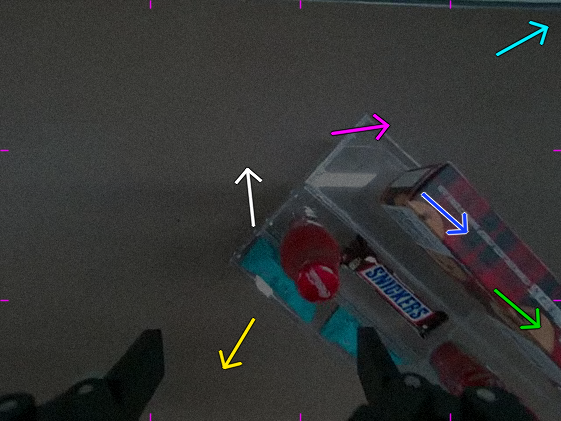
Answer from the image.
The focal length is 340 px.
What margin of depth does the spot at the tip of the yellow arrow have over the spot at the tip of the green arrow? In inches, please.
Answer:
Relative to the spot at the tip of the green arrow, the spot at the tip of the yellow arrow is further back by 9.7 inches.
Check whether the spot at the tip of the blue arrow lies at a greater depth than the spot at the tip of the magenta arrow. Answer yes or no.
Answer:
no
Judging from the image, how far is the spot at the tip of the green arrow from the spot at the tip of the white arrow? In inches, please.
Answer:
Going straight from the spot at the tip of the green arrow to the spot at the tip of the white arrow covers 13.8 inches.
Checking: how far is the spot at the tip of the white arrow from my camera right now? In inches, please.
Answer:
Looking through the camera, the spot at the tip of the white arrow is about 18.3 inches away.
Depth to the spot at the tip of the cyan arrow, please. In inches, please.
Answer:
By my estimate, the spot at the tip of the cyan arrow is 17.4 inches from the camera.
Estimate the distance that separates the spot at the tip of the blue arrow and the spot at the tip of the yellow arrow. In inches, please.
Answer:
The distance separating the spot at the tip of the blue arrow and the spot at the tip of the yellow arrow is roughly 15.4 inches.
